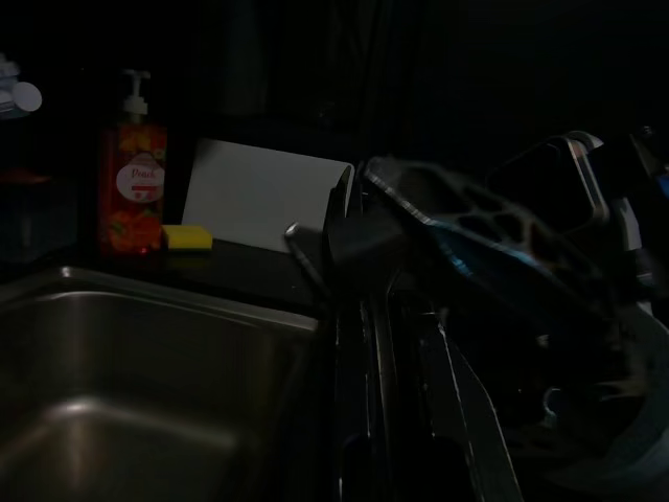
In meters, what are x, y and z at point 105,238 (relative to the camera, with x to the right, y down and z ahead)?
(-0.337, -0.009, 0.608)

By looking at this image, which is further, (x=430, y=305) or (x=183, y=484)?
(x=183, y=484)

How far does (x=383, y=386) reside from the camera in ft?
0.25

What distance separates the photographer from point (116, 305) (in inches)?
22.33

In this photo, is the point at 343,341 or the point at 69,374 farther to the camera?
the point at 69,374

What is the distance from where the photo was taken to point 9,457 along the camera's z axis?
0.48 m

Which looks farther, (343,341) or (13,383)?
(13,383)

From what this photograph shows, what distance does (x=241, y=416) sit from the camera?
1.876ft

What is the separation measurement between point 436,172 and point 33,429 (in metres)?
0.62

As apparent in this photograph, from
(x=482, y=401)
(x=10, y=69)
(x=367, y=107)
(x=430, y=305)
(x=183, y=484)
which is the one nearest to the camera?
(x=482, y=401)

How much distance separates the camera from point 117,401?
57.8 cm

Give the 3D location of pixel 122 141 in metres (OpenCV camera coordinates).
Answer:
(-0.298, -0.143, 0.584)

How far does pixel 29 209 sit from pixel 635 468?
0.65m

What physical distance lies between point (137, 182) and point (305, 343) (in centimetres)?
33.6

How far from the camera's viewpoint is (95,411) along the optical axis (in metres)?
0.57

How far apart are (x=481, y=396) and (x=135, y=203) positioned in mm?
635

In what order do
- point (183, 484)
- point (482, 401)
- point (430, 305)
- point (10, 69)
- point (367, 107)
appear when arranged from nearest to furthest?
1. point (482, 401)
2. point (430, 305)
3. point (10, 69)
4. point (183, 484)
5. point (367, 107)

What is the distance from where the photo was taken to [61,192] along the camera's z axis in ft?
1.92

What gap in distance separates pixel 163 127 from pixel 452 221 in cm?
63.0

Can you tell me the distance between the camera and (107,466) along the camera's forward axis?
0.52 meters

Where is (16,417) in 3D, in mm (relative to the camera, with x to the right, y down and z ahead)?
(-387, 209, 504)

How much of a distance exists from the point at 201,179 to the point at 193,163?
33 mm

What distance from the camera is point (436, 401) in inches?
2.70
